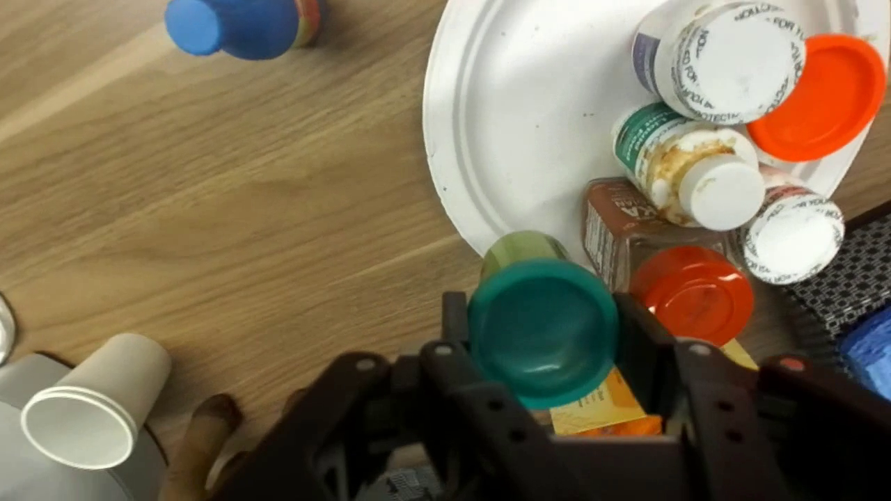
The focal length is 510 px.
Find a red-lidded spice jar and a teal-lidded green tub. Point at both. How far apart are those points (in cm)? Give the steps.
Red-lidded spice jar: pixel (679, 278), depth ≈ 19.1 cm
Teal-lidded green tub: pixel (546, 362), depth ≈ 16.9 cm
Difference across the image ≈ 6.0 cm
Depth difference = 19.1 − 16.9 = 2.2 cm
Total distance = √(difference across the image² + depth difference²) = √(6.0² + 2.2²) = 6.4 cm
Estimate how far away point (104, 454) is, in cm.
30.9
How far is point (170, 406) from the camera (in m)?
0.374
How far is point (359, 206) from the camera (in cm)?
29.7
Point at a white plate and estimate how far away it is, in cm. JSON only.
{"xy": [529, 83], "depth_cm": 26.1}
